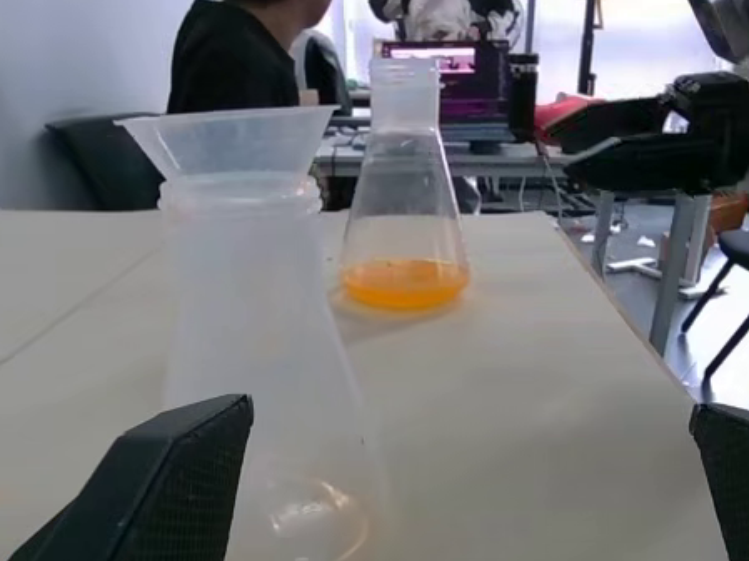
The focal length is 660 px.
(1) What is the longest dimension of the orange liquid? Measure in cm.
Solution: Around 8.7 cm long.
